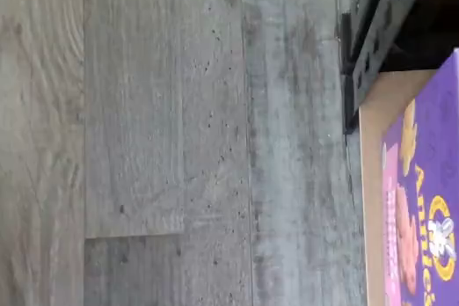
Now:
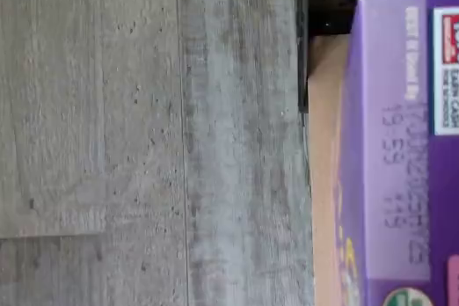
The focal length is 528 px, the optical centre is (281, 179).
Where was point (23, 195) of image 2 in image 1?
[114, 202]
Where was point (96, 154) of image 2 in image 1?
[176, 168]
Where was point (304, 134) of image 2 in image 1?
[347, 152]
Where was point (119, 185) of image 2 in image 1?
[195, 193]
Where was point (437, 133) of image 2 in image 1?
out of view
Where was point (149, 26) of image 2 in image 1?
[220, 65]
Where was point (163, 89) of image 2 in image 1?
[232, 115]
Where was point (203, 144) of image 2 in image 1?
[264, 160]
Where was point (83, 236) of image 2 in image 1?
[165, 235]
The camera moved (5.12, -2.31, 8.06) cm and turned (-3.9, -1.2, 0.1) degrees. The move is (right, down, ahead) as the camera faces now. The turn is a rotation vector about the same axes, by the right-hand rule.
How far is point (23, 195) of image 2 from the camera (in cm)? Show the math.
In image 1: (114, 202)
Lens distortion: small
Without the rotation = (114, 202) rotated by (3.9, 1.2, -0.1) degrees = (126, 166)
Parallax in x = 126 − 23 = 103 px
Pixels from centre = 126 − 281 = -155 px
Depth = (focal length × move right − pixels from centre × move ahead) / parallax = (528 × 5.12 − (-155) × 8.06) / 103 = (2703.36 − (-1249.3)) / 103 = 3952.66 / 103 = 38.4 cm
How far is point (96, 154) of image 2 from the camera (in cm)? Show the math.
In image 1: (176, 168)
Lens distortion: small
Without the rotation = (176, 168) rotated by (3.9, 1.2, -0.1) degrees = (187, 132)
Parallax in x = 187 − 96 = 91 px
Pixels from centre = 187 − 281 = -94 px
Depth = (focal length × move right − pixels from centre × move ahead) / parallax = (528 × 5.12 − (-94) × 8.06) / 91 = (2703.36 − (-757.64)) / 91 = 3461 / 91 = 38.0 cm
